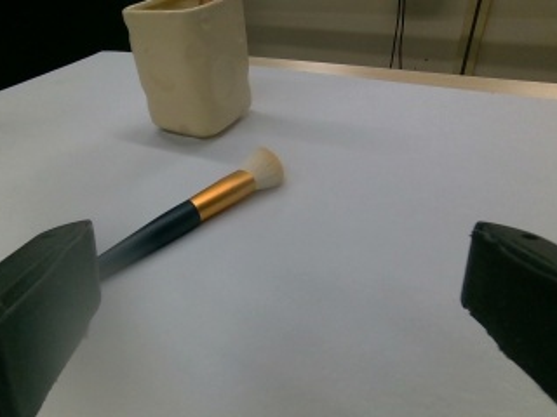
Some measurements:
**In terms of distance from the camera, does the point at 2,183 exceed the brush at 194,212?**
yep

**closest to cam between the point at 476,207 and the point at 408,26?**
the point at 476,207

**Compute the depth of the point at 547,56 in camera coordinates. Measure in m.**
~1.236 m

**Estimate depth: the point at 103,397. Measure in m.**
~0.155 m

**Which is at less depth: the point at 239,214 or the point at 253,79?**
the point at 239,214

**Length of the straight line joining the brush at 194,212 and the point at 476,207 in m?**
~0.173 m

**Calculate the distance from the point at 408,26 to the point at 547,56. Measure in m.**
~0.425 m

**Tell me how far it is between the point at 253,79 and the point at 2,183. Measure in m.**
~0.288 m

